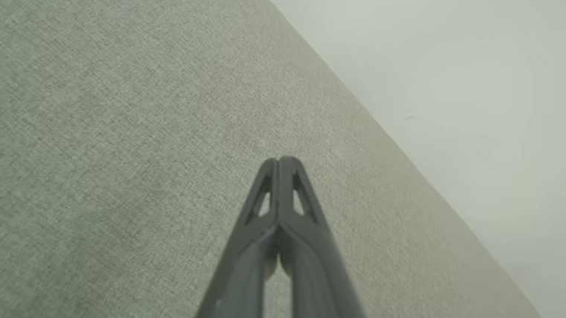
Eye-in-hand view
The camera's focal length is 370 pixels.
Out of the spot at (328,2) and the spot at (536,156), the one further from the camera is the spot at (536,156).
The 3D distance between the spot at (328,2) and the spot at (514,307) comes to 527 millimeters.
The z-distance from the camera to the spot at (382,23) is 583 millimeters.
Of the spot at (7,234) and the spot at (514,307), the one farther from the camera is the spot at (514,307).
